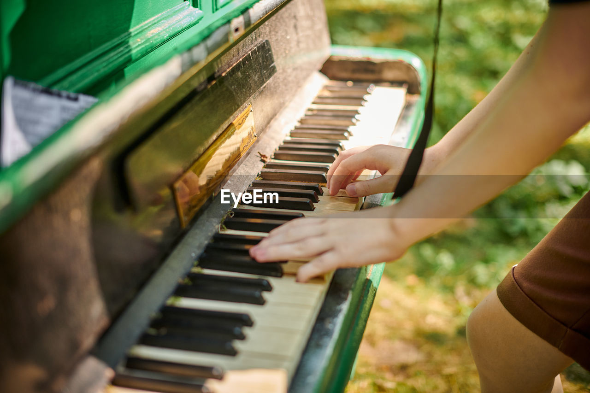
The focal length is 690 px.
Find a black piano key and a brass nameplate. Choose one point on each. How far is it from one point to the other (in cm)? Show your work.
Black piano key: at (174, 369), depth ≈ 62.5 cm
Brass nameplate: at (214, 167), depth ≈ 81.9 cm
Gap across the image ≈ 19.2 cm
Depth gap = 81.9 - 62.5 = 19.4 cm
Distance = √(gap across the image² + depth gap²) = √(19.2² + 19.4²) = 27.3 cm
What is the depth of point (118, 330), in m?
0.656
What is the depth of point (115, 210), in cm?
65.4
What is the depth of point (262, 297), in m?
0.693
